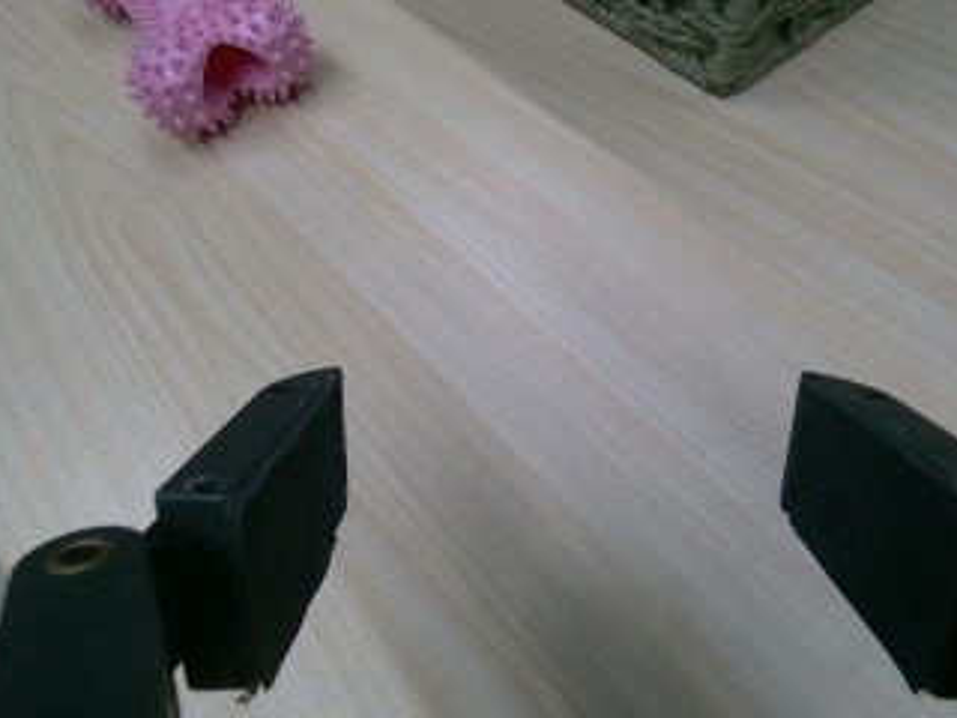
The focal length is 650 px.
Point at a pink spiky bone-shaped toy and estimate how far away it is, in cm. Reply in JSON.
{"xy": [222, 49], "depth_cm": 20.5}
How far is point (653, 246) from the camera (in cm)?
17.5
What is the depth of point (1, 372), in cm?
17.6
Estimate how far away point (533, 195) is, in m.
0.19
